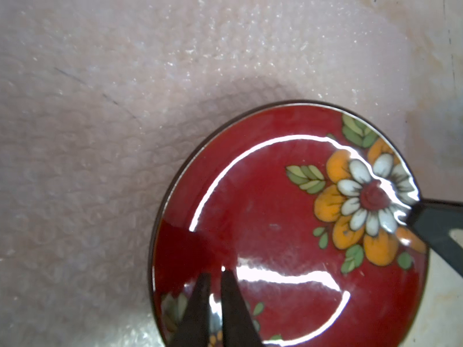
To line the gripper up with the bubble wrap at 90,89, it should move 2.5 in left and 3.1 in up.
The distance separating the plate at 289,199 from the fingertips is 2.5 in.
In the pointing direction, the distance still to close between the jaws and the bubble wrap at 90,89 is 1.8 in.
